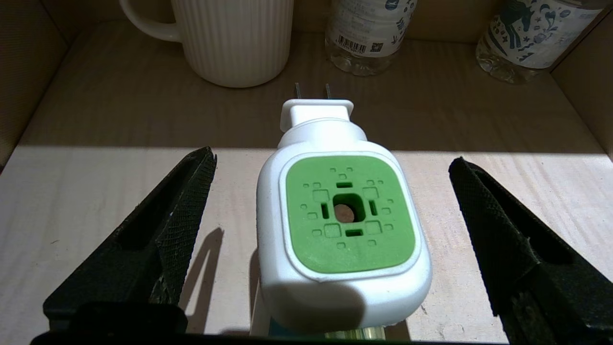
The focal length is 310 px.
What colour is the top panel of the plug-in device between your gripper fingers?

Green

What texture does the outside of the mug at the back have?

Vertical ridges

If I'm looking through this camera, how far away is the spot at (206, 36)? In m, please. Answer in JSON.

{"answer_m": 0.231}

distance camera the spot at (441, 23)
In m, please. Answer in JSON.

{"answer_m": 0.321}

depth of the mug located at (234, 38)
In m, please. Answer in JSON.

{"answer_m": 0.231}

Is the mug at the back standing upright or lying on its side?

The mug is standing upright.

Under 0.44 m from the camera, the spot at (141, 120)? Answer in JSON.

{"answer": true}

